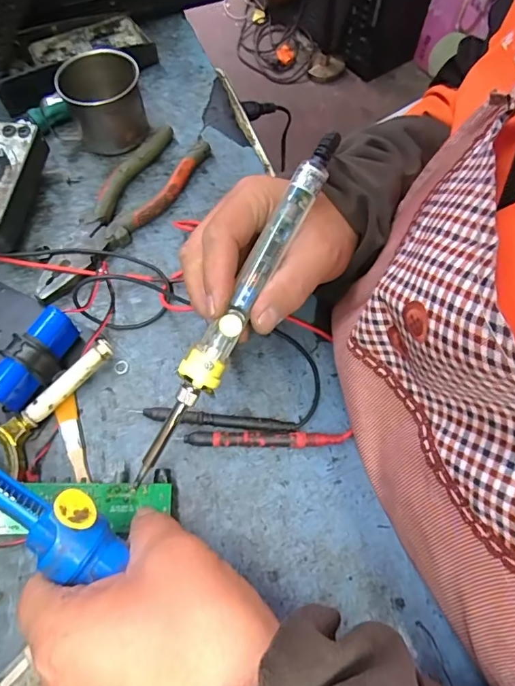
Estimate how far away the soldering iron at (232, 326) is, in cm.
26.9
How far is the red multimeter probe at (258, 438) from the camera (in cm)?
30.1
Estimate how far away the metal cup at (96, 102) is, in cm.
40.8
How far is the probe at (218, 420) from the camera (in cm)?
30.8
